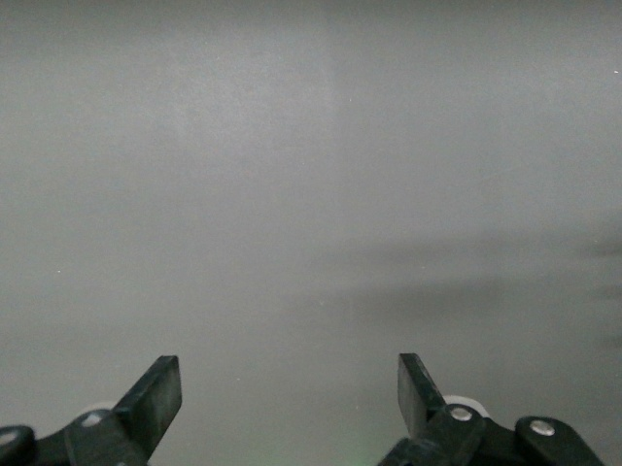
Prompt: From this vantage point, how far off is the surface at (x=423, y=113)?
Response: The surface at (x=423, y=113) sits about 502 mm away.

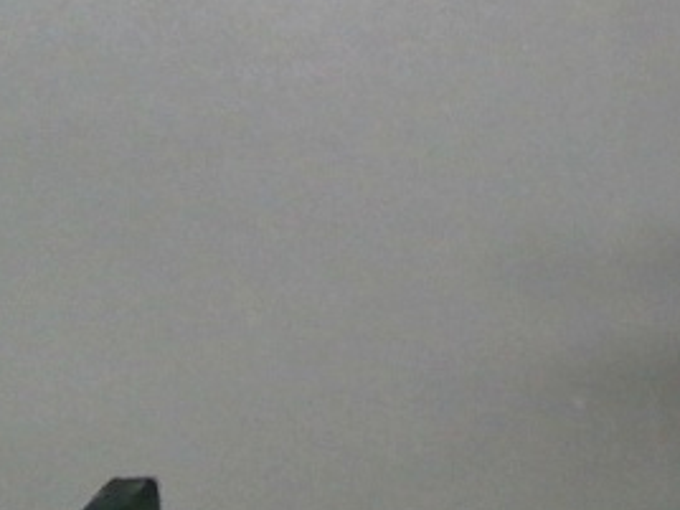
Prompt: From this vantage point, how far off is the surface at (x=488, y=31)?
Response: The surface at (x=488, y=31) sits about 522 mm away.

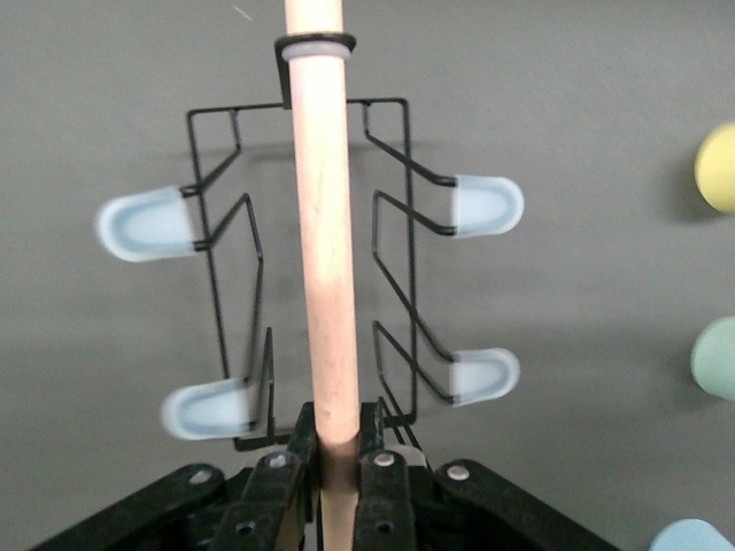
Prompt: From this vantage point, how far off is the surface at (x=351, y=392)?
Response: The surface at (x=351, y=392) sits about 131 mm away.

